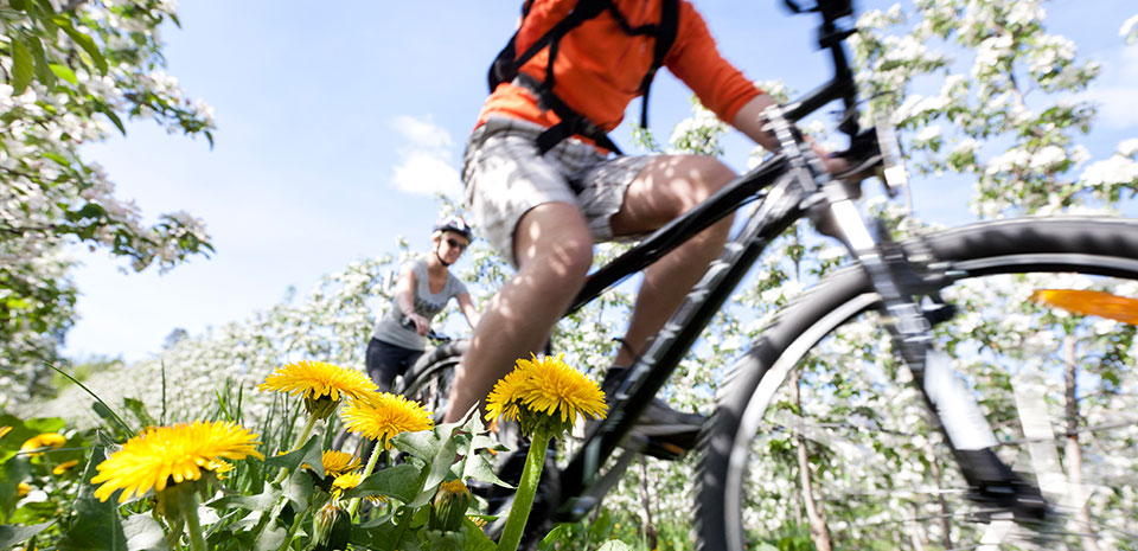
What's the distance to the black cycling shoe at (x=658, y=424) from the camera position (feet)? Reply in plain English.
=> 3.7 ft or so.
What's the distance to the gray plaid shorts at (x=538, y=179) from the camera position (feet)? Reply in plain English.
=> 4.3 ft or so.
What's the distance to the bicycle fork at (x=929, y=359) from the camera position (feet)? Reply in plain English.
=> 2.8 ft or so.
